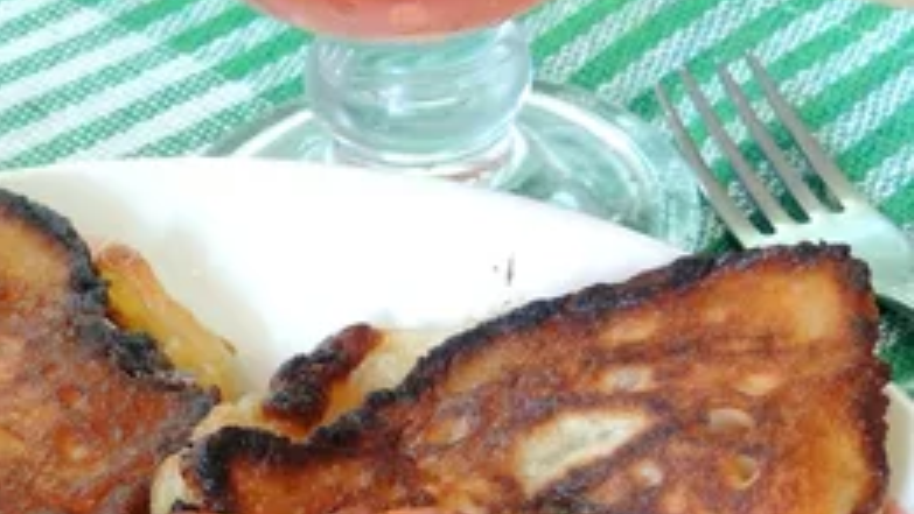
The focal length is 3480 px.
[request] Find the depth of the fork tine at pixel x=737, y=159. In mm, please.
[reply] About 517 mm
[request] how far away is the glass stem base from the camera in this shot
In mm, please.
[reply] About 533 mm
